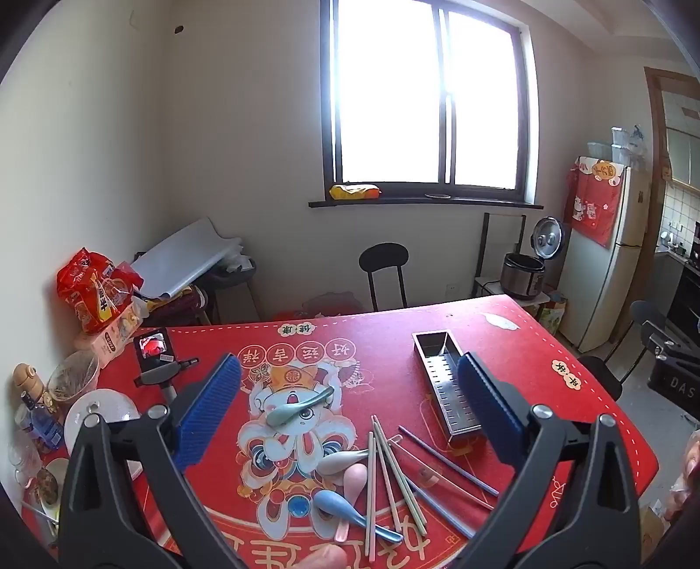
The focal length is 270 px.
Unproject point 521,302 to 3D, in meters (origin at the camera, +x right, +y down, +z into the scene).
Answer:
(0.993, 0.123, 1.335)

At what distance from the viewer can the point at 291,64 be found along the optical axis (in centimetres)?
100.1

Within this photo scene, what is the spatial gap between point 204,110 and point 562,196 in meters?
2.389

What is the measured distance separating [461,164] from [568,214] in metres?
0.957

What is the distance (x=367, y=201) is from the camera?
1.330 metres

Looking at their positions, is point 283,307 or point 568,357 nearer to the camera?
point 568,357

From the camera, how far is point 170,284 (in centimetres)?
83.6

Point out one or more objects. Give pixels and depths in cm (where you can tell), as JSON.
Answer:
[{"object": "small tripod", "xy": [157, 355], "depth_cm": 43.2}, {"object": "pink spoon", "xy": [355, 482], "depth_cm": 32.8}, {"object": "steel perforated utensil tray", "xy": [444, 385]}, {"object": "grey spoon", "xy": [341, 460], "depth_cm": 36.6}, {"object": "green spoon", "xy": [297, 407], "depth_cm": 47.0}, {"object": "blue spoon", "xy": [345, 510], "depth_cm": 28.2}]

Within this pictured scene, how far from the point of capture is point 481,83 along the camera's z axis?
1.233m

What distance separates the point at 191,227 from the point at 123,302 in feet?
2.034

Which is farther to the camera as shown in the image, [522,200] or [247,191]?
[522,200]

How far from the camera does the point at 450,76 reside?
1.184 meters

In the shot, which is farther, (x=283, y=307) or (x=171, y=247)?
(x=283, y=307)

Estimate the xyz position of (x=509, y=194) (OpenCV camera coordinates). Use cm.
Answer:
(112.3, -61.0, 159.7)

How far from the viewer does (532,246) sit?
1.472 meters

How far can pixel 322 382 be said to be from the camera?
546 millimetres

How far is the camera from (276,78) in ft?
3.348

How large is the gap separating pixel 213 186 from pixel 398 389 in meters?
1.259
